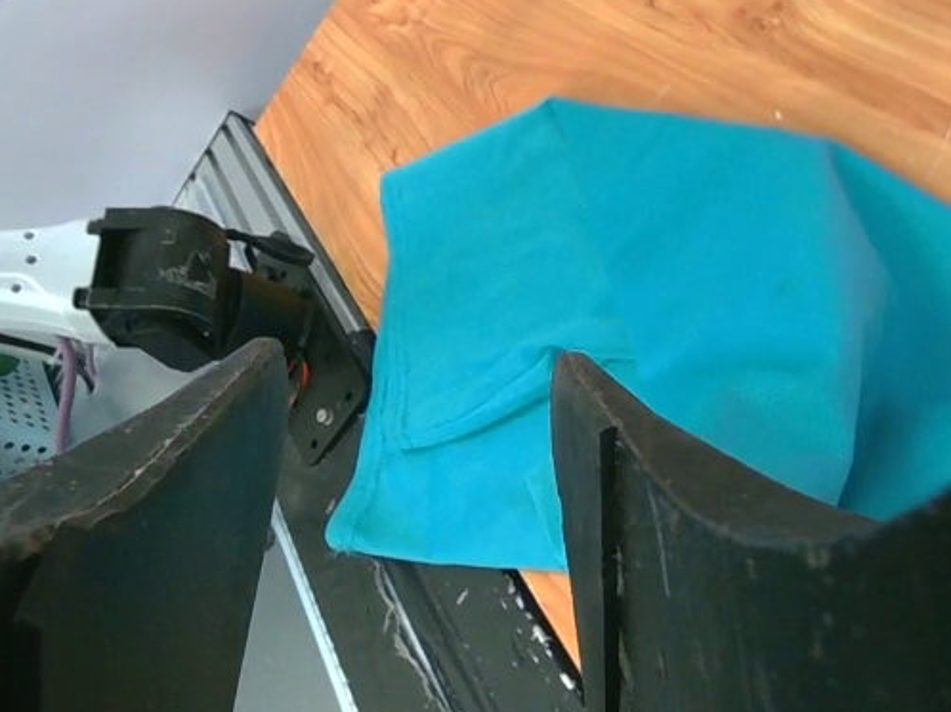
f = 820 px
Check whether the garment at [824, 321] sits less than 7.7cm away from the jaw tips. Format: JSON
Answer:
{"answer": false}
